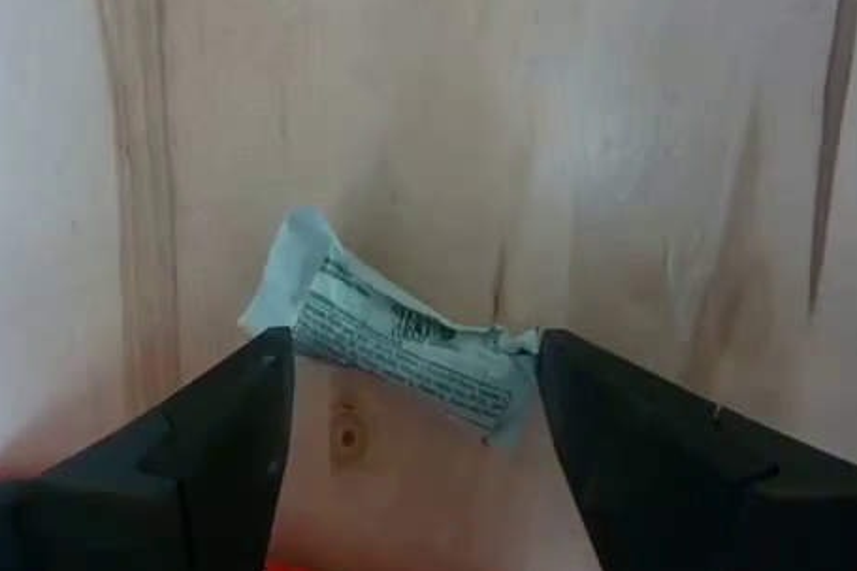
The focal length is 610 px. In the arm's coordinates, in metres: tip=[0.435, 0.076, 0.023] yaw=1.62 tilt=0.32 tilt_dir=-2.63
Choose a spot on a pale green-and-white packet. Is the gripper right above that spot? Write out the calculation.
Pale green-and-white packet: at (364, 326)
Going straight down, the gripper lands at: (419, 354)
Gap right in the image ≈ -0.010 m
Gap up in the image ≈ 0.004 m
Image right, in the arm's axes = (cos(yaw), sin(yaw)) = (cos(1.62), sin(1.62)) = (-0.049, 0.999)
Image up, in the arm's axes = (-sin(yaw), cos(yaw)) = (-0.999, -0.049)
Move = gap right × image right + gap up × image up = -0.010 × (-0.049, 0.999) + 0.004 × (-0.999, -0.049) = (-0.004, -0.010) m
New position = tip + move = (0.435, 0.076) + (-0.004, -0.010) = (0.431, 0.066) m
Distance to move = √((-0.004)² + (-0.010)²) = 0.011 m
Lined up (within 0.02 m)? 0.011 < 0.02, so yes
